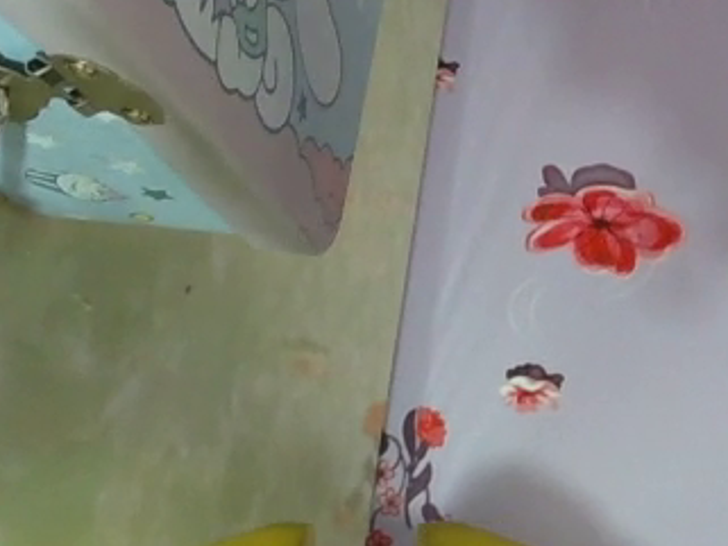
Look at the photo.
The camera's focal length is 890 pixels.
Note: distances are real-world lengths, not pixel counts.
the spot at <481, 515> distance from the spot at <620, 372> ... 15 centimetres.
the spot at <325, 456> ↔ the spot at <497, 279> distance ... 27 centimetres.
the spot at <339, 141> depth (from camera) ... 20 centimetres.
